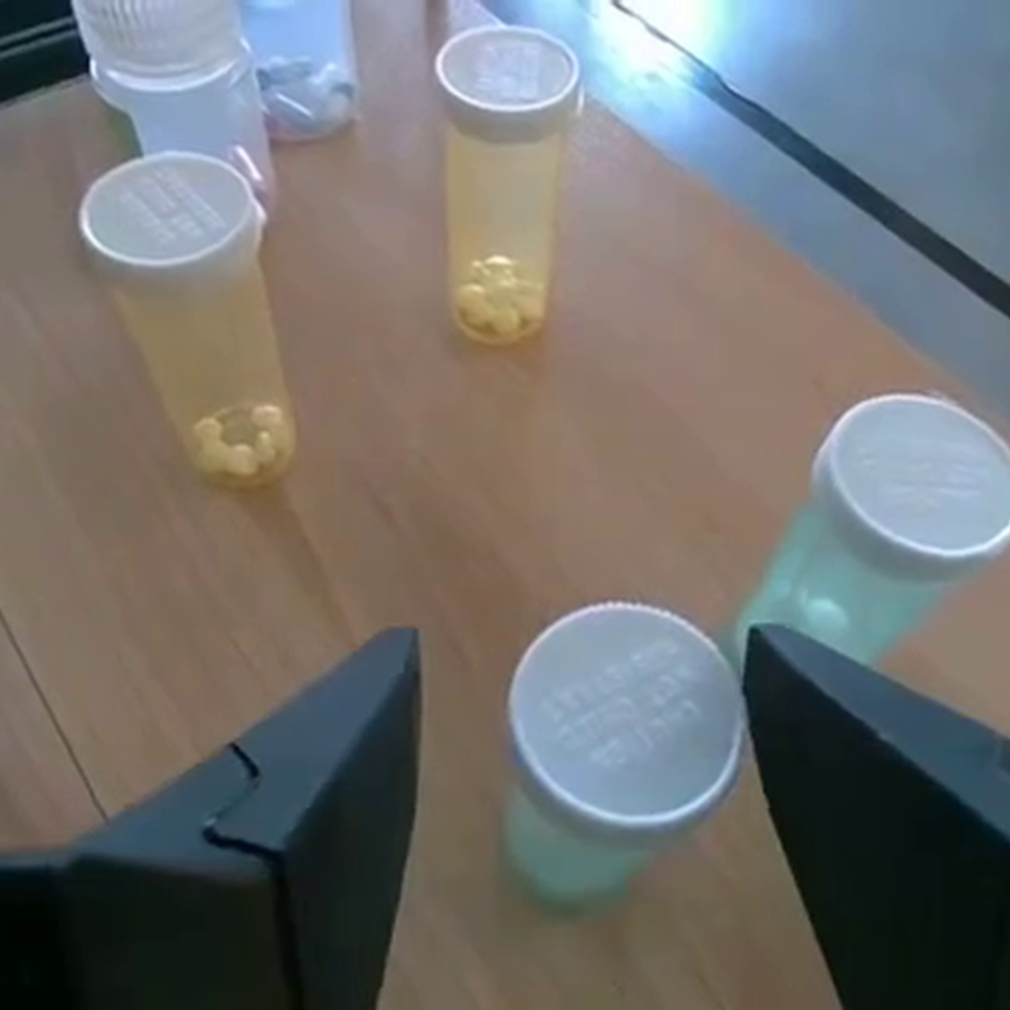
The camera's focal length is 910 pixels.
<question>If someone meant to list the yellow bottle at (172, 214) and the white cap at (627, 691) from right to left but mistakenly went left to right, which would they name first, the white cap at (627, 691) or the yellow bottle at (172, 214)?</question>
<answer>the yellow bottle</answer>
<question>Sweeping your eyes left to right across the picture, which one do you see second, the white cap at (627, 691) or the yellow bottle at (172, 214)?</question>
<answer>the white cap</answer>
